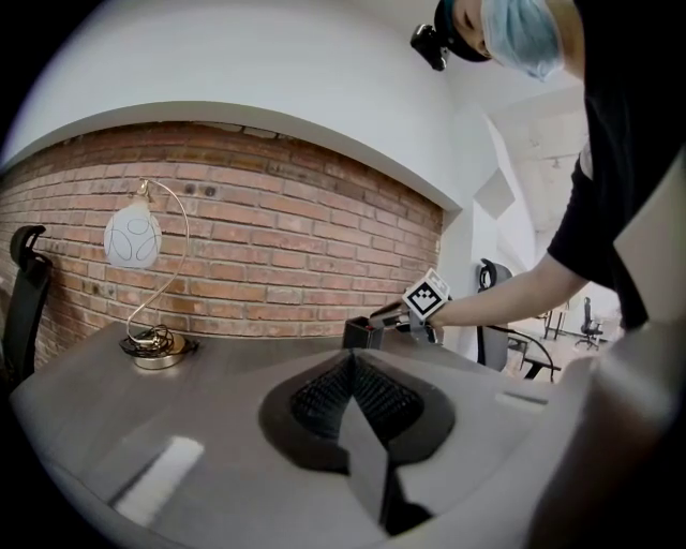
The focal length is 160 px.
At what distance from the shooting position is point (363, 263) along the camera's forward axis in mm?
628

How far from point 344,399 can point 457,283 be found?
0.853 m

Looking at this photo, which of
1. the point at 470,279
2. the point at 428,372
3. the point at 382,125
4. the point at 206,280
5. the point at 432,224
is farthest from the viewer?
the point at 432,224

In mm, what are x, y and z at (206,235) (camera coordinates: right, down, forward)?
(-406, -110, 386)

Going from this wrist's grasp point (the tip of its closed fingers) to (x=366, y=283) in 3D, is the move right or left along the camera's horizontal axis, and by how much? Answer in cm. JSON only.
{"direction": "right", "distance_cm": 8.0}

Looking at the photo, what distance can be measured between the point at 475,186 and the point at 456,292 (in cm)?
56.3

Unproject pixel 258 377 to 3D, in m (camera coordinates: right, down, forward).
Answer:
(-0.043, 0.053, 0.067)

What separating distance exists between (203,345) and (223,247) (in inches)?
11.58

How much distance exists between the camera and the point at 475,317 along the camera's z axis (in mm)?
256

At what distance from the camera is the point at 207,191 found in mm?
370

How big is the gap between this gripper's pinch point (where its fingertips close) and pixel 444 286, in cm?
28.7

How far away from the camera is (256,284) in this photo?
467 mm

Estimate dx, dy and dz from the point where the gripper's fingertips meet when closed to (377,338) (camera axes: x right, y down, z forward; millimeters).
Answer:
(88, 132, 322)

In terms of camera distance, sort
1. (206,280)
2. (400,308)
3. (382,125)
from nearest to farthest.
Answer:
(400,308)
(206,280)
(382,125)

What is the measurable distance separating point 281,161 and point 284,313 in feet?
1.678

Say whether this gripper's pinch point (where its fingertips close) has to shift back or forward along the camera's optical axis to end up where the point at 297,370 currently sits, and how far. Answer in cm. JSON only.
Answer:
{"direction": "back", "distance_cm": 3.2}

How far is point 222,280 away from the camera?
1.374 feet

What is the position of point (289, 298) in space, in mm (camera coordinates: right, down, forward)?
(-179, 86, 515)

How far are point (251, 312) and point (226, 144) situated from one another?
0.557 metres

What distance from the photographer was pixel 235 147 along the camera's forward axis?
0.384m

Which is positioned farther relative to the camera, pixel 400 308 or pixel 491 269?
pixel 491 269

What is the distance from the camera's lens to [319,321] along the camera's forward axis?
22.37 inches

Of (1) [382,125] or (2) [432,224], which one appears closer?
(1) [382,125]

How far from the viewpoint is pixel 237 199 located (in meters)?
0.416

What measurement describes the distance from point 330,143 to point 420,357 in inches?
30.63

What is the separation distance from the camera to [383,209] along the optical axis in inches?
25.50
